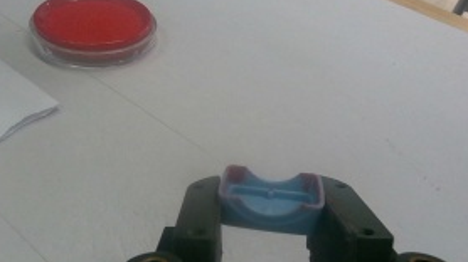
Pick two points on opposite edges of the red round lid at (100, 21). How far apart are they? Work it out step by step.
True size ≈ 7.5 cm
Edge pixels: (32, 21), (154, 21)
Apparent size = 154 − 32 = 122 px
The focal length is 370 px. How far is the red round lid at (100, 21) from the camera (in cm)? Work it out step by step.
Depth = focal length × true size ÷ apparent size = 370 × 7.5 ÷ 122 = 22.7 cm
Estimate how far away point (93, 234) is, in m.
0.155
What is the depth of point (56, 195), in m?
0.165
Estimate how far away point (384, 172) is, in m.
0.204
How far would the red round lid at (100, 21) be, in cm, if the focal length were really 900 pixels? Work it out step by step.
Depth = focal length × true size ÷ apparent size = 900 × 7.5 ÷ 122 = 55.3 cm
